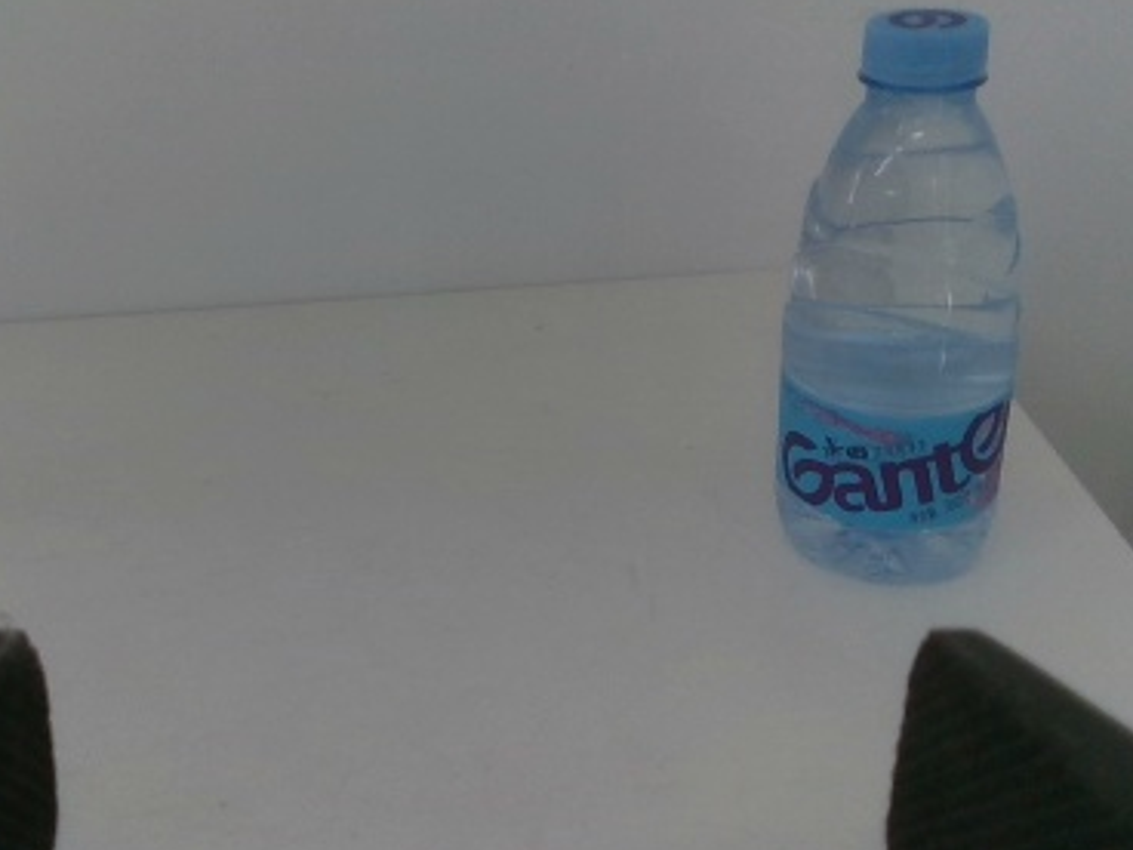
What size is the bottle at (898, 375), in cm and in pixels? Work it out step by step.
Actual span ≈ 15.9 cm
Opposite edges: (889, 581), (916, 12)
Span in the image = √((916 - 889)² + (581 - 12)²) = 570 px
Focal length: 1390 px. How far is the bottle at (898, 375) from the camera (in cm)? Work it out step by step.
Distance from the camera = focal length × actual span / span in the image = 1390 × 15.9 / 570 = 38.8 cm
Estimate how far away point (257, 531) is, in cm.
46.3
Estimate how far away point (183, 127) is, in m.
0.585
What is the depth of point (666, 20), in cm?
56.4
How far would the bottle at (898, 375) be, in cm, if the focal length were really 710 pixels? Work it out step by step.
Distance from the camera = focal length × actual span / span in the image = 710 × 15.9 / 570 = 19.8 cm
